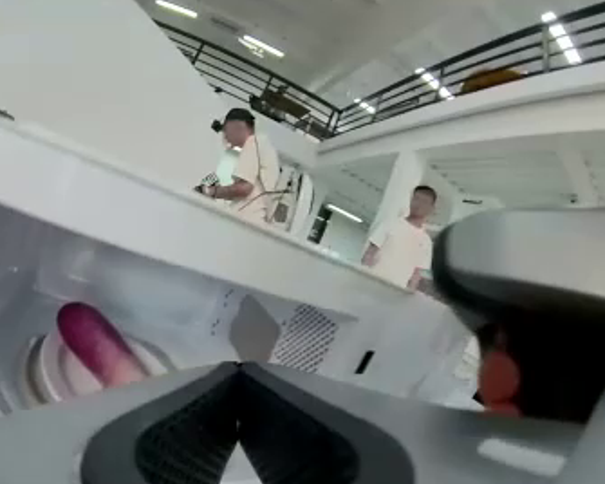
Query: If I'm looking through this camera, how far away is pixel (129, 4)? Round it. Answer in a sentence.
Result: It's about 2.2 meters away.
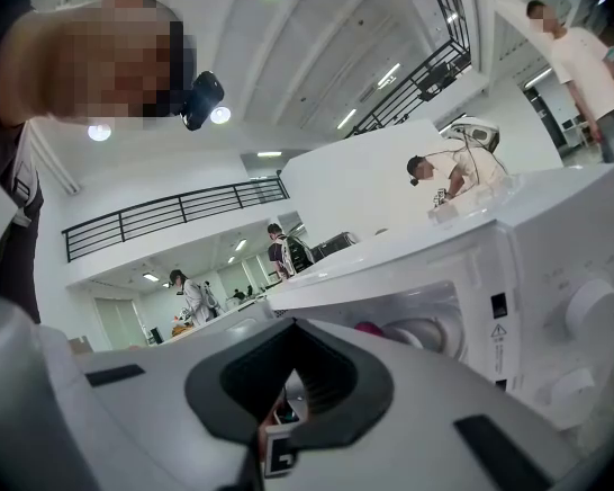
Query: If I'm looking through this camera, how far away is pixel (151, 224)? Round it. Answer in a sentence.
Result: It's about 3.2 meters away.
